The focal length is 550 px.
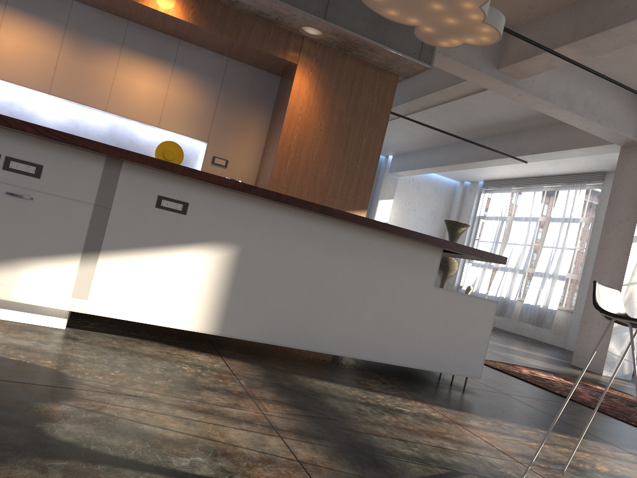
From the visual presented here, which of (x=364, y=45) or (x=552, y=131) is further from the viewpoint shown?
(x=552, y=131)

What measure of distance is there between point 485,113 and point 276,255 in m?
7.99

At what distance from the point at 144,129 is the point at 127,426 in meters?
4.41

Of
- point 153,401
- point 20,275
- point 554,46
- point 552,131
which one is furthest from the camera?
point 552,131

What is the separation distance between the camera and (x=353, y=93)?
5552 millimetres

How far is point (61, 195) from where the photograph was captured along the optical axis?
274 centimetres

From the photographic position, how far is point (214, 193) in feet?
9.92

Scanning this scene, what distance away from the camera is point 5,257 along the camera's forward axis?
2.66 metres

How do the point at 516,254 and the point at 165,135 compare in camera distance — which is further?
the point at 516,254

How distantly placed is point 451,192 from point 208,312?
14.7 m

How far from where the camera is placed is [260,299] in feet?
10.4

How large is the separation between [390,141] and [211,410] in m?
12.4

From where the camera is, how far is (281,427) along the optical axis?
6.90 feet

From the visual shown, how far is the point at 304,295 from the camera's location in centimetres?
327

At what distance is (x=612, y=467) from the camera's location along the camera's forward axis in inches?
106

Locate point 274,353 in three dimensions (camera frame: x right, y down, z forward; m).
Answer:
(-0.43, 0.66, 3.53)

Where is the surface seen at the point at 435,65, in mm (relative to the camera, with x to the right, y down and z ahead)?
(1176, -2326, 6916)

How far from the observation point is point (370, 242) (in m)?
3.41

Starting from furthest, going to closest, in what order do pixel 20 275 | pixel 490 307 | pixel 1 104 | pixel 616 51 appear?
1. pixel 616 51
2. pixel 1 104
3. pixel 490 307
4. pixel 20 275

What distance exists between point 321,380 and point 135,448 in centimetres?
157

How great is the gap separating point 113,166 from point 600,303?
2375 mm

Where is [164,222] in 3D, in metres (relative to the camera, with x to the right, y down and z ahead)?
(-0.95, -0.15, 2.94)

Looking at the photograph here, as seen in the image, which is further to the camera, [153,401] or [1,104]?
[1,104]
